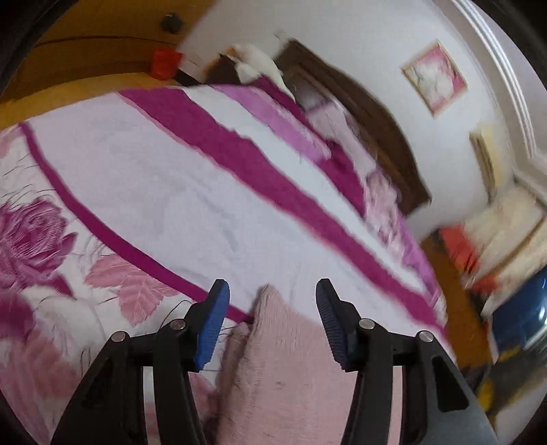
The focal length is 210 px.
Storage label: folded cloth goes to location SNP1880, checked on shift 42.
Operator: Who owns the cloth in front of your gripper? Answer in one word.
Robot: Unknown
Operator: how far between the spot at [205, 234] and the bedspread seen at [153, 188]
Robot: Approximately 8.0 cm
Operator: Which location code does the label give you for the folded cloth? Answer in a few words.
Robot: Location SNP1880
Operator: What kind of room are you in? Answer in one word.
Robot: Bedroom
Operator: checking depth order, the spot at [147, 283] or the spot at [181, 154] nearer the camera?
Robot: The spot at [147, 283]
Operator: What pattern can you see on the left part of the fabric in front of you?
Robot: It has a floral pattern in shades of pink and purple.
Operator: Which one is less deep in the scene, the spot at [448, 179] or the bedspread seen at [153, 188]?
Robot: The bedspread seen at [153, 188]
